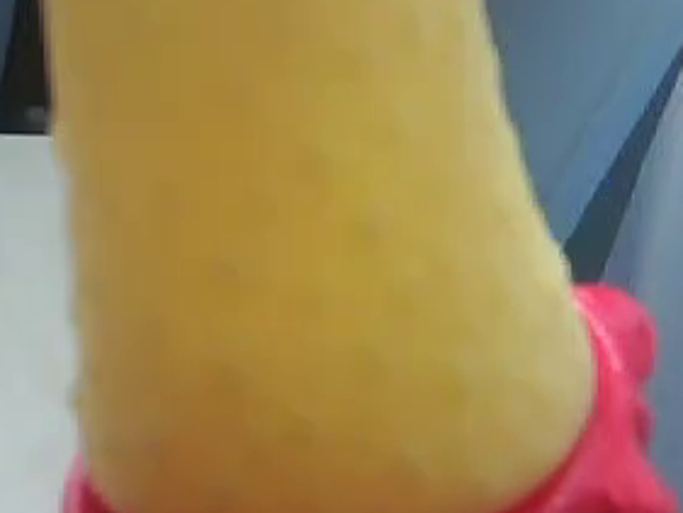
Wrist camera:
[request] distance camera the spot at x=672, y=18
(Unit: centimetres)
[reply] Around 89.8 cm.
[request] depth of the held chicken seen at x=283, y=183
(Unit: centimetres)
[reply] Around 7.0 cm.
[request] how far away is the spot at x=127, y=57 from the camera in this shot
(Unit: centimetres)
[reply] Around 7.0 cm.
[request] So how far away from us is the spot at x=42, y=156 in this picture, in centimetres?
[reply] Around 70.1 cm.
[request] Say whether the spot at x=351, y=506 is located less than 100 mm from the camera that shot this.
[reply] Yes.
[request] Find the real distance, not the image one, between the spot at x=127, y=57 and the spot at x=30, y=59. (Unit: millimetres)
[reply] Around 1497 mm.
